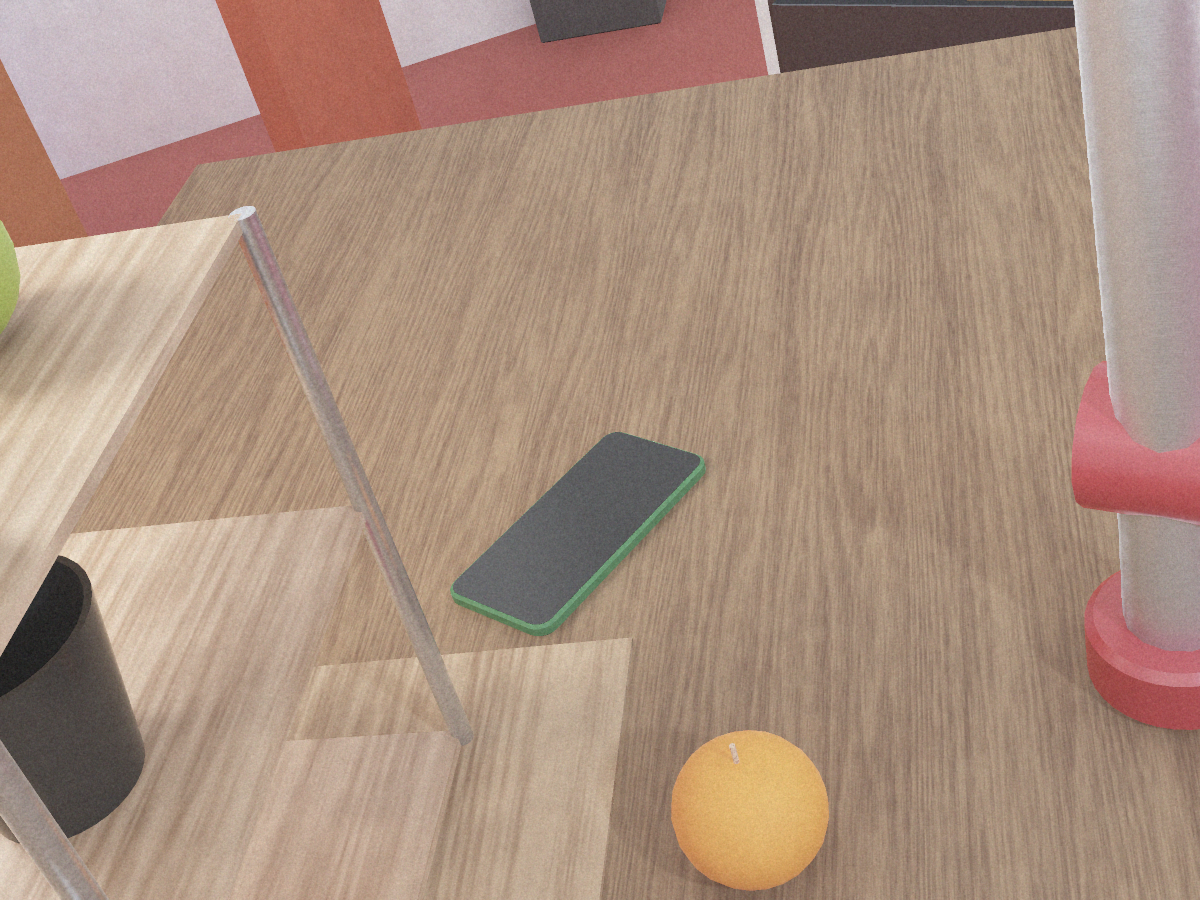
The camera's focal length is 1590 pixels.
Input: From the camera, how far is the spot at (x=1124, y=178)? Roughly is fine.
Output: About 538 millimeters from the camera.
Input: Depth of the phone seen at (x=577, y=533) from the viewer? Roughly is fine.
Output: The phone seen at (x=577, y=533) sits about 881 millimeters away.
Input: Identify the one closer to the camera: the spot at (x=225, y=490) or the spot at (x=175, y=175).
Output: The spot at (x=225, y=490) is nearer the lens.
